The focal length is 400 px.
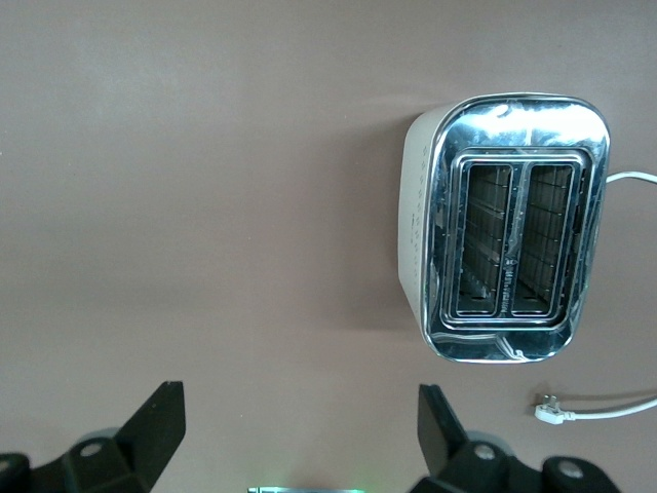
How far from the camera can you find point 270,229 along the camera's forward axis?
53.6 cm

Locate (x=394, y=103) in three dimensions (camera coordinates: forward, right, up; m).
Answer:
(0.491, 0.079, 0.180)

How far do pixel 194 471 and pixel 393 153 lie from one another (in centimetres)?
59.3

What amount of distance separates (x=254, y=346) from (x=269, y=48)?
40.1 cm

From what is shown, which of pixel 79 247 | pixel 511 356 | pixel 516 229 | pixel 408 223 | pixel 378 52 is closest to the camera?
pixel 516 229

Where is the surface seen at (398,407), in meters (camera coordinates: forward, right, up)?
(0.608, 0.104, -0.244)

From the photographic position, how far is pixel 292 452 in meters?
0.634

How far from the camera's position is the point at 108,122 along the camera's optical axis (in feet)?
1.645

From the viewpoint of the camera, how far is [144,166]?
0.516m

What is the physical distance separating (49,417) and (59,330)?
158mm

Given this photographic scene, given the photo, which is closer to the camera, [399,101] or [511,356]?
[511,356]

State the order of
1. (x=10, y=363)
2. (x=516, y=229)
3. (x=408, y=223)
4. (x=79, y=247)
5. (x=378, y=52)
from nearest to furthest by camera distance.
(x=516, y=229) → (x=408, y=223) → (x=378, y=52) → (x=79, y=247) → (x=10, y=363)

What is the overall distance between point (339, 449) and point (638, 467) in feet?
1.573

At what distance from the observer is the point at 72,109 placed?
49.8cm

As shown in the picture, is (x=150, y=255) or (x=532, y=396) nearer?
(x=150, y=255)

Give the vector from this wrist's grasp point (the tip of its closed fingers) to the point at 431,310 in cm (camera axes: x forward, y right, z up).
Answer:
(21.1, 10.6, 0.1)

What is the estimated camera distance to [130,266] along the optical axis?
0.553 m

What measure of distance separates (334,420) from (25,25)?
0.667 meters

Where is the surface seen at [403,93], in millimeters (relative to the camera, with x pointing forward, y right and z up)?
(488, 90, 190)

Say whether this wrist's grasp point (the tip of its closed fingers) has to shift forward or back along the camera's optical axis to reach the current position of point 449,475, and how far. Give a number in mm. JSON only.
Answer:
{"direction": "back", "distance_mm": 68}

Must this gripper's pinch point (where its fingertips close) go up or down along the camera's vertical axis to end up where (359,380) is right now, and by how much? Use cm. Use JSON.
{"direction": "down", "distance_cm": 13.9}

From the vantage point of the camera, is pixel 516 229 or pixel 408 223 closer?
pixel 516 229

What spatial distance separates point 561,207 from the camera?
13.91 inches

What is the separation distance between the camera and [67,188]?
525 millimetres

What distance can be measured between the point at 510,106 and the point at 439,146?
0.064m

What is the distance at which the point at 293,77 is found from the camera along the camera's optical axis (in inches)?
19.08

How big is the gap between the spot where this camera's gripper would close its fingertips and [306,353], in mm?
433
